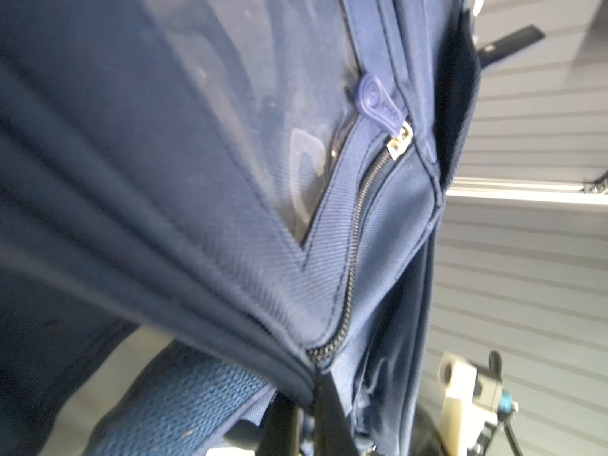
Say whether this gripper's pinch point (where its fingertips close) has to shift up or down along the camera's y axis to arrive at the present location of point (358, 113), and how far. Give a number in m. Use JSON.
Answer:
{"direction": "up", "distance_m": 0.089}

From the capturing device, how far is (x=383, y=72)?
0.098 meters

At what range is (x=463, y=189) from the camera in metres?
0.763

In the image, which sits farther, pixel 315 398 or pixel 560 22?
pixel 560 22

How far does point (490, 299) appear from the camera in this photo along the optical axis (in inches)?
26.01

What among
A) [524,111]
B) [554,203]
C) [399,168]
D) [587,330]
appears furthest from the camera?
[554,203]

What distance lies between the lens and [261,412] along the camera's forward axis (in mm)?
76

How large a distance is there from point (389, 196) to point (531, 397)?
29.46 inches

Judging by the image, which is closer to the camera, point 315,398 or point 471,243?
point 315,398

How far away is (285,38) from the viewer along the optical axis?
0.063 meters

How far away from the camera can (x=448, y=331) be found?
68.0 cm

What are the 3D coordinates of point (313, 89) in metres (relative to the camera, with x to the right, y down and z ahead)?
(0.003, -0.038, 0.075)

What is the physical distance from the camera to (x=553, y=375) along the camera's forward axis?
1.852 feet

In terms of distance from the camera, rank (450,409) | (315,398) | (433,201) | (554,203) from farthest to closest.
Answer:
(554,203) → (450,409) → (433,201) → (315,398)

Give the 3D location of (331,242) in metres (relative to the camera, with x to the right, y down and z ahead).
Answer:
(0.009, 0.005, 0.087)

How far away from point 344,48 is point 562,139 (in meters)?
0.705

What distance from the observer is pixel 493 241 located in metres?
0.699

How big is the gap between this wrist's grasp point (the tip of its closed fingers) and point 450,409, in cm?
24.5

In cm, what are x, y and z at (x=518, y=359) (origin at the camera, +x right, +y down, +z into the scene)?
(50.3, 28.8, 59.9)

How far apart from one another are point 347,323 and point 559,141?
2.340 feet

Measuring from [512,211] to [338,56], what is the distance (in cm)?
83.9

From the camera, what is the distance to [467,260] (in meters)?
0.714

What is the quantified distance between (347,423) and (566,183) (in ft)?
2.888

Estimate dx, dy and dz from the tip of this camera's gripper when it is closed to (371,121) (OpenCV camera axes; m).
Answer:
(0.026, -0.088, 0.003)

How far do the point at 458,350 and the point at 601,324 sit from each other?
28.9 cm

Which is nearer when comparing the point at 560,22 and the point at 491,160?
the point at 560,22

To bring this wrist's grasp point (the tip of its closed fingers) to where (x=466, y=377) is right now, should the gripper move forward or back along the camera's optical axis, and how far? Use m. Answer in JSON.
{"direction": "forward", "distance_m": 0.153}
